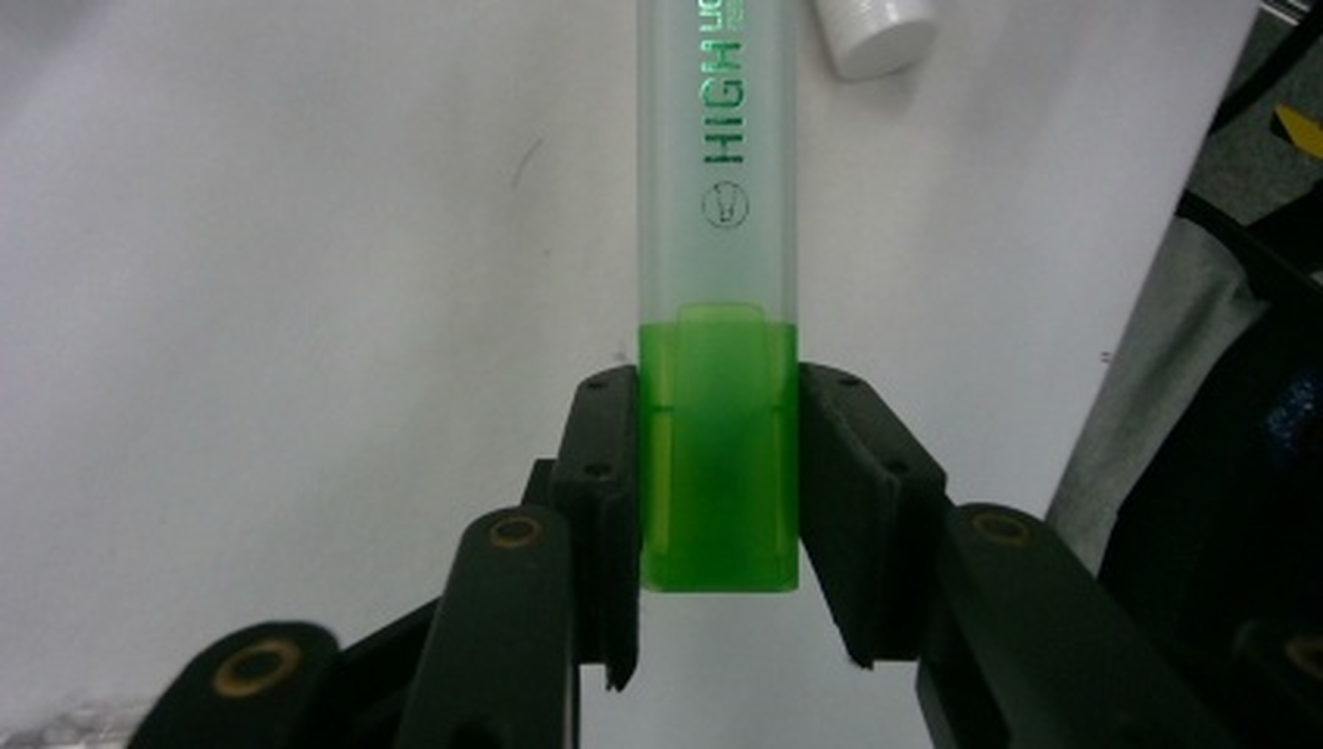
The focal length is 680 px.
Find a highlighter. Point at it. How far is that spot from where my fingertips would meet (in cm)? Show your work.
Where the fingertips would meet: pixel (723, 413), depth ≈ 11.2 cm
Highlighter: pixel (719, 235), depth ≈ 8.4 cm
Forward = object depth - fingertip depth = 8.4 - 11.2 = -2.8 cm
Right of the fingertips ≈ -0.3 cm
Down from the fingertips ≈ -2.4 cm
Straight-line distance = sqrt(forward^2 + right^2 + down^2) = sqrt((-2.8)^2 + (-0.3)^2 + (-2.4)^2) = 3.7 cm
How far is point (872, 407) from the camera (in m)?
0.08
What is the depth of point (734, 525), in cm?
8.3
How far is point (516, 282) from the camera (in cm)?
16.5
